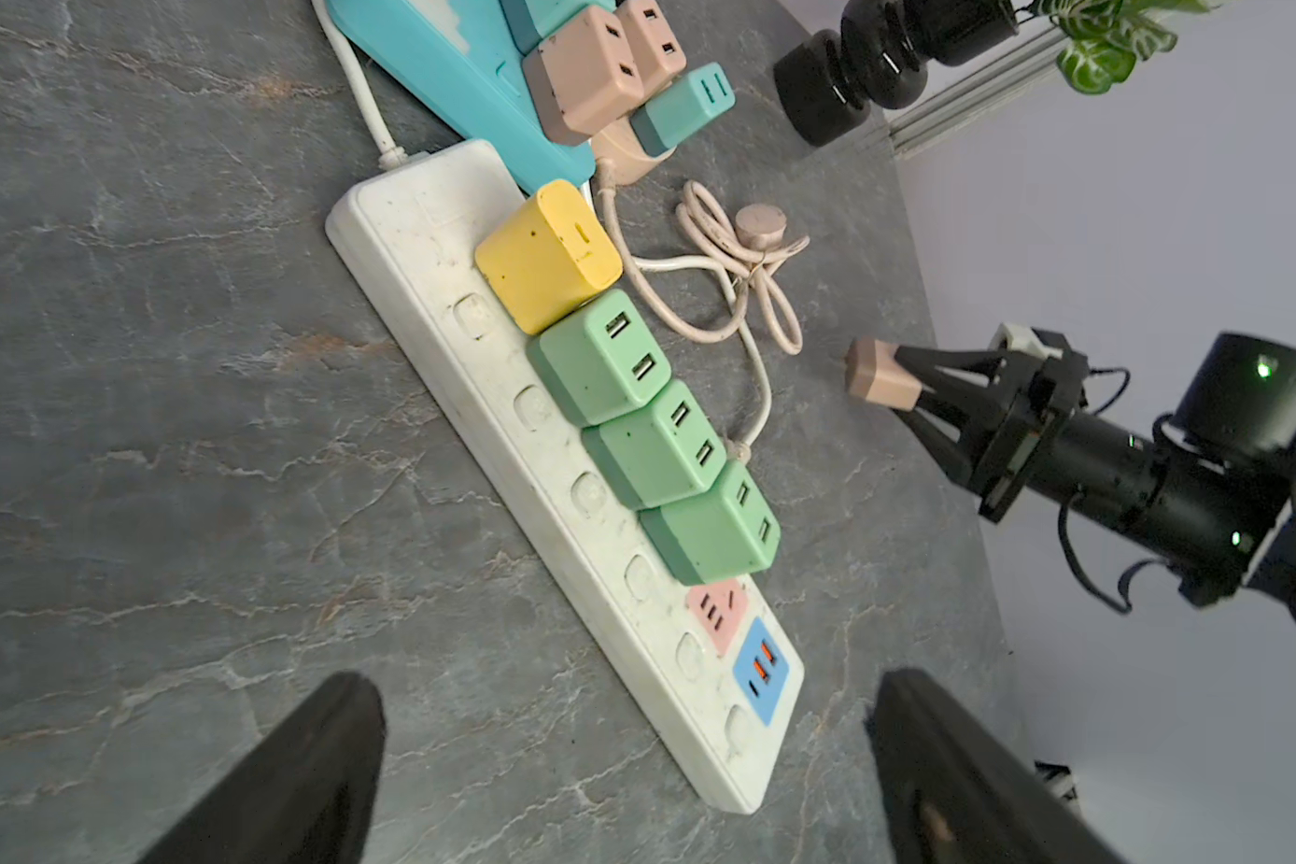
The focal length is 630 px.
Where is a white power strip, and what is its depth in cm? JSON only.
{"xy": [413, 221], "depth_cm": 24.1}
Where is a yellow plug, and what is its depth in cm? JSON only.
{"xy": [549, 260], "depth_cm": 23.5}
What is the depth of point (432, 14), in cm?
25.5
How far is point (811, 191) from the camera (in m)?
0.579
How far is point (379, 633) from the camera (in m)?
0.219
